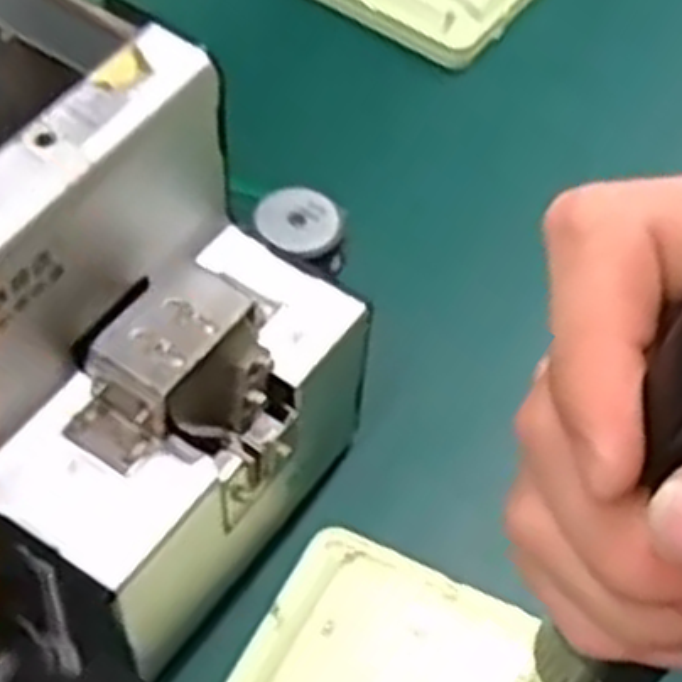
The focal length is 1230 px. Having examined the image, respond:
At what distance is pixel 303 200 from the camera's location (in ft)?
1.585

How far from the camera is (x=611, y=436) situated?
20.4cm

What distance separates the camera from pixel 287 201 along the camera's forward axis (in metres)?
0.484

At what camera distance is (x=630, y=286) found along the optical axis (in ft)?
0.667

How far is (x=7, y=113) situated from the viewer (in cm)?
41.2

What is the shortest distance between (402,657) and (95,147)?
17.7cm

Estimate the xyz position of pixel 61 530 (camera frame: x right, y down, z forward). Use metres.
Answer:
(-0.076, 0.052, 0.335)

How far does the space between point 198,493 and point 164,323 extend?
1.90 inches

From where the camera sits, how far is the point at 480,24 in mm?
568

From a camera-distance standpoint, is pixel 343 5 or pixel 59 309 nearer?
pixel 59 309

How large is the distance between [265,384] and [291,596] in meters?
0.078

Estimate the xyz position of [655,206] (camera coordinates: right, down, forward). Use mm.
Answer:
(52, -22, 206)

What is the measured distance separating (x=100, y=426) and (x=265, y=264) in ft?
0.254

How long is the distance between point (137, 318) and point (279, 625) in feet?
0.372

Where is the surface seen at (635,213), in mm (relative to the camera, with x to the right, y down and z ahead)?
(49, -21, 205)

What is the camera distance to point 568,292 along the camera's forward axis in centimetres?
20.7

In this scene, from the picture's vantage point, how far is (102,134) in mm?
329

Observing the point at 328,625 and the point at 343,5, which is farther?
the point at 343,5

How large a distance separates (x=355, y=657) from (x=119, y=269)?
0.141 metres

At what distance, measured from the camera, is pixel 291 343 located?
0.377 metres
